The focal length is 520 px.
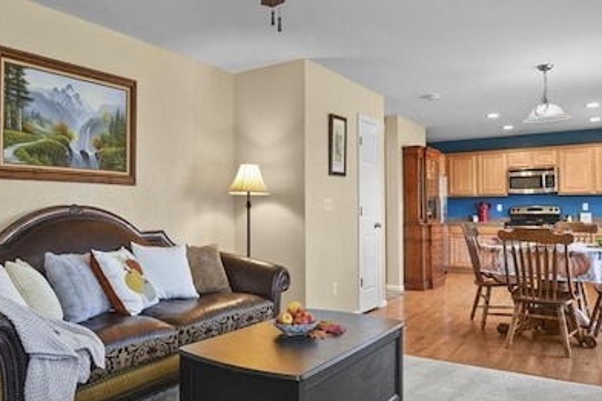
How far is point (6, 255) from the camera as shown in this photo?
9.37 ft

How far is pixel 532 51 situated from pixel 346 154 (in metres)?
1.84

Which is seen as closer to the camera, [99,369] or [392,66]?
[99,369]

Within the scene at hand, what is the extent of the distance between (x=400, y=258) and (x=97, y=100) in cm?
491

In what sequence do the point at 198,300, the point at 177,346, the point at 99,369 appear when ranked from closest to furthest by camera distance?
1. the point at 99,369
2. the point at 177,346
3. the point at 198,300

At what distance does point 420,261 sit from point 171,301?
476 cm

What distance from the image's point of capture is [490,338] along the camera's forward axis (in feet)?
14.9

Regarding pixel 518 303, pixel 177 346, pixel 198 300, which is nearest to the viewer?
pixel 177 346

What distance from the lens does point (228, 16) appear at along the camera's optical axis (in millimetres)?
3607

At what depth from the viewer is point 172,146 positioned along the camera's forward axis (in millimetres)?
4314

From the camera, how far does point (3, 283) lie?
2385mm

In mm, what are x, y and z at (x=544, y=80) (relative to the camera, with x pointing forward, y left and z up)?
(5561, -2443, 1207)

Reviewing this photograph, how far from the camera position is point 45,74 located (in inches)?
131

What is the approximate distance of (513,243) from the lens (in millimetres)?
4266

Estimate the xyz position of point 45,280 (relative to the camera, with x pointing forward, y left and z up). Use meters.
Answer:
(2.67, 1.39, -0.43)

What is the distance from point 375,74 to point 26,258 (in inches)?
144

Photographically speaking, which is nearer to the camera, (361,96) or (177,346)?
(177,346)

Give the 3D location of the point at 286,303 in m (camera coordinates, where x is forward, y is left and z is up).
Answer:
(4.72, 0.14, -0.94)

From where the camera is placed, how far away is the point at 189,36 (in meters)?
3.97

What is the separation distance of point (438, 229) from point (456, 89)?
2363 mm

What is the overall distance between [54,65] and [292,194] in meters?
2.20

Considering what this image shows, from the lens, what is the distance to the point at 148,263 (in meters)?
3.42

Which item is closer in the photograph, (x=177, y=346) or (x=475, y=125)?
(x=177, y=346)
